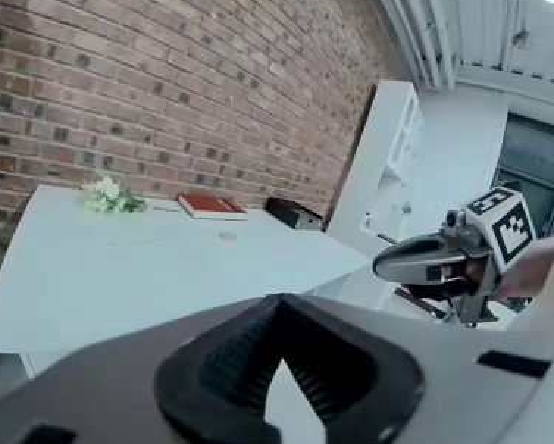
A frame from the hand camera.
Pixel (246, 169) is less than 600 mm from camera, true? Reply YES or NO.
NO.
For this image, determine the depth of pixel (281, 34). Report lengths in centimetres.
About 80.4 cm.
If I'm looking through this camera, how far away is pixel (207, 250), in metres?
About 0.615 m.
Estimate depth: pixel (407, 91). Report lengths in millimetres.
About 1291 mm.
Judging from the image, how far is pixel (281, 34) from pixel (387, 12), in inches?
About 51.7 in.
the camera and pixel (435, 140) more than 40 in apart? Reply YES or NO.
YES.
